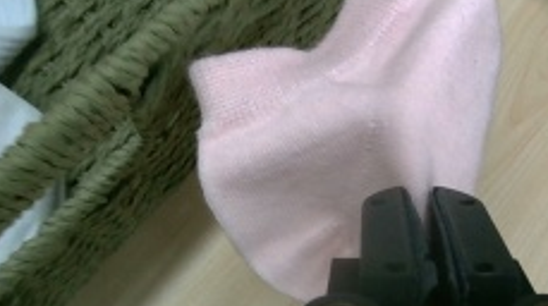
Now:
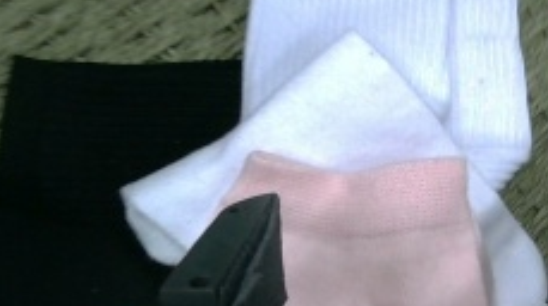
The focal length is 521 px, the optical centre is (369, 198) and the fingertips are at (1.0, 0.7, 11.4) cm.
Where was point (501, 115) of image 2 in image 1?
[3, 5]
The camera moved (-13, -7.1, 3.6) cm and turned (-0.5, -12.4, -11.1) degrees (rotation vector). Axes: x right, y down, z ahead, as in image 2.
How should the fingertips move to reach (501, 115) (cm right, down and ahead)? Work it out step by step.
Same point in image 1: (3, 5)
Lens distortion: small
Without the rotation = (3, 5) rotated by (0.5, 12.4, 11.1) degrees = (188, -29)
Disparity in x = 188 - 501 = -313 px
Pixels from centre = 188 - 369 = -181 px
Depth = (focal length * move right - pixels from centre * move ahead) / disparity = (521 * (-13) - (-181) * 3.6) / (-313) = (-6773 - (-651.6)) / (-313) = -6121.4 / (-313) = 19.6 cm
Right of the camera = (x - centre x) * depth / focal length = (501 - 369) * 19.6 / 521 = 5.0 cm
Down from the camera = (y - centre y) * depth / focal length = (115 - 198) * 19.6 / 521 = -3.1 cm
Offset = (right, down, depth) - fingertips = (5.0, -3.1, 19.6) - (1.0, 0.7, 11.4) = (4.0, -3.8, 8.2) cm
Between the fingers? no
